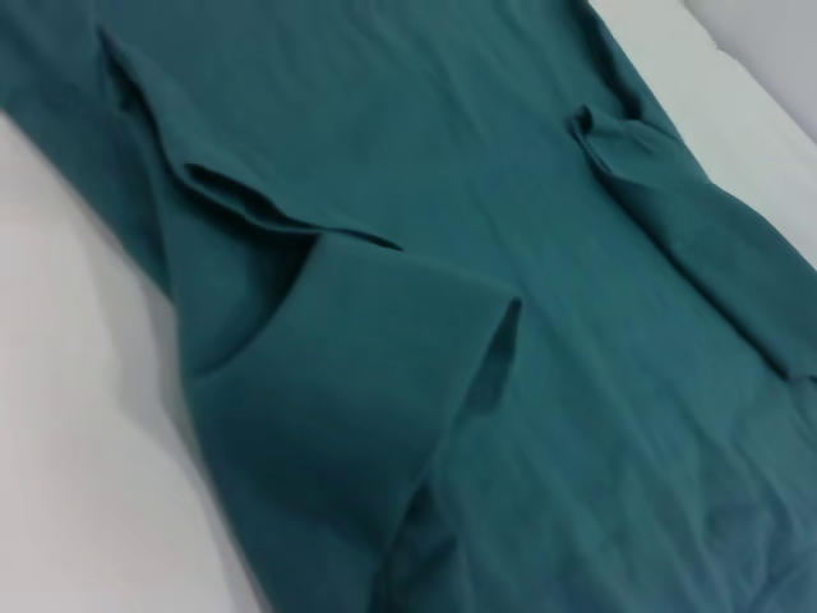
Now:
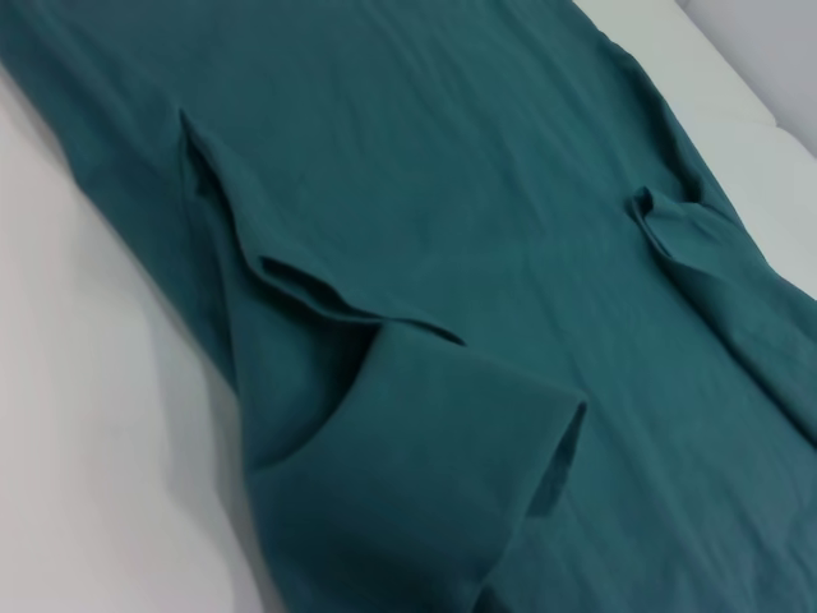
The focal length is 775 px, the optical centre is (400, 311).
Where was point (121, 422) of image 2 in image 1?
[55, 337]
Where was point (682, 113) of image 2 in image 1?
[621, 35]
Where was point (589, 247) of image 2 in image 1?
[530, 164]
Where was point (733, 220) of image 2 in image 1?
[672, 135]
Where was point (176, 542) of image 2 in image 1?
[120, 449]
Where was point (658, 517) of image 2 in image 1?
[603, 415]
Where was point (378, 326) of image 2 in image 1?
[316, 236]
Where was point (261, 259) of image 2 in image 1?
[189, 169]
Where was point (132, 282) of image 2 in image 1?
[57, 201]
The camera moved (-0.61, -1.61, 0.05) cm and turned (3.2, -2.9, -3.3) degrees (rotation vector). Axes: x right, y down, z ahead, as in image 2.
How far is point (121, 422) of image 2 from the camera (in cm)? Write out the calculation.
In image 1: (55, 337)
Lens distortion: small
Corrected for the turn = (55, 337) rotated by (-3.2, 2.9, 3.3) degrees = (98, 361)
Parallax in y = 361 - 422 = -61 px
Pixels from centre = 361 - 311 = 50 px
Depth = (focal length · move down - pixels from centre · move ahead) / parallax = (775 · (-1.61) - 50 · 0.05) / (-61) = (-1247.75 - 2.5) / (-61) = -1250.25 / (-61) = 20.5 cm
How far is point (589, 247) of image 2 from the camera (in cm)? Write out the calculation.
In image 1: (530, 164)
Lens distortion: small
Corrected for the turn = (530, 164) rotated by (-3.2, 2.9, 3.3) degrees = (576, 216)
Parallax in y = 216 - 247 = -31 px
Pixels from centre = 216 - 311 = -95 px
Depth = (focal length · move down - pixels from centre · move ahead) / parallax = (775 · (-1.61) - (-95) · 0.05) / (-31) = (-1247.75 - (-4.75)) / (-31) = -1243 / (-31) = 40.1 cm
